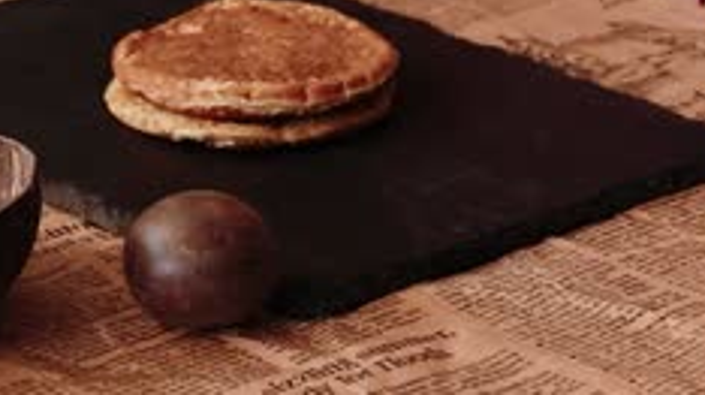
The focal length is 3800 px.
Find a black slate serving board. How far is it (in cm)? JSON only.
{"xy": [317, 203], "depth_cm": 143.9}
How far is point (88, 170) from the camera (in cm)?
146.9
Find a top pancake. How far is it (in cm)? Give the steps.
Location: (254, 58)
Opposite edges: (112, 61), (399, 55)
Size in pixels = sqrt((399 - 112)**2 + (61 - 55)**2) = 287 px
Actual size ~ 11.4 cm
Distance from the camera = focal length * actual size / size in pixels = 3800 * 11.4 / 287 = 150.9 cm
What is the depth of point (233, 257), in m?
1.336
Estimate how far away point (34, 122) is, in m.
1.517
